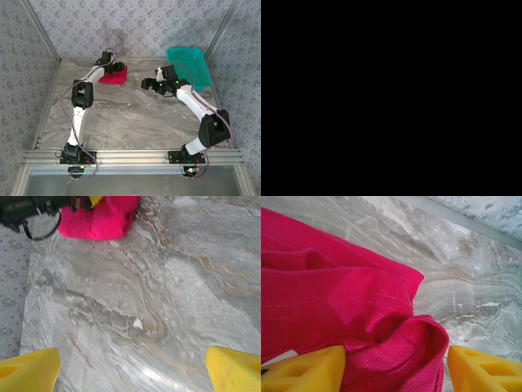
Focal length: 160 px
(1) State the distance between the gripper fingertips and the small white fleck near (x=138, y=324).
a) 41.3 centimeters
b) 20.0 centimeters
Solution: b) 20.0 centimeters
